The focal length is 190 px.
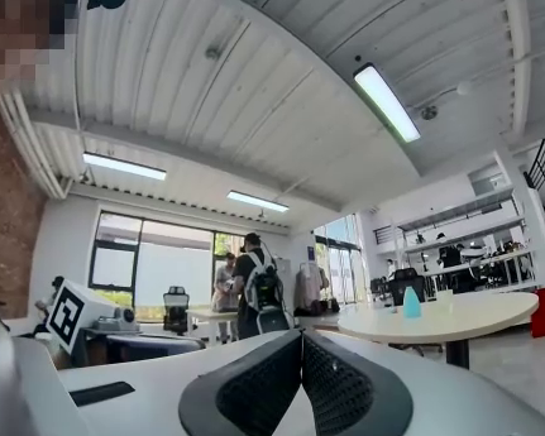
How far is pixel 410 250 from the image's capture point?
2.563 m

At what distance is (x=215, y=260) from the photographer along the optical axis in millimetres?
4514

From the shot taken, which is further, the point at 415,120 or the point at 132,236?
the point at 132,236

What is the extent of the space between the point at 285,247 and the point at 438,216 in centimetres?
402.0

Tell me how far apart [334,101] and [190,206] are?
141.80 inches

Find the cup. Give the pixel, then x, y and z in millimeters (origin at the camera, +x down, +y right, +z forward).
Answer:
[410,301], at (376, 622, 678)

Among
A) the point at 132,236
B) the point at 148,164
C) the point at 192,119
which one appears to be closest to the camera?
the point at 192,119

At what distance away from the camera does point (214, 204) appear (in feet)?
13.949

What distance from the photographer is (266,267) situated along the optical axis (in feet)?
5.902

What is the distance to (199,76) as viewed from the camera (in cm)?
168.3

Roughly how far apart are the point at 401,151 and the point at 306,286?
4.260 meters

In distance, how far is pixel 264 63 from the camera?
1.590 meters

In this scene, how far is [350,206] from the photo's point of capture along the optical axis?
4.047 meters

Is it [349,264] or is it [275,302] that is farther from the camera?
[349,264]

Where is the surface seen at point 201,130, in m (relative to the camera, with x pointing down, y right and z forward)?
(-1.126, -0.926, 2.351)

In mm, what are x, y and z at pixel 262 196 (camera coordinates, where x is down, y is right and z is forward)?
(-449, -212, 3976)

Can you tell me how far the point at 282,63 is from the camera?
62.29 inches

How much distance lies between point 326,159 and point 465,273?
3.141 meters
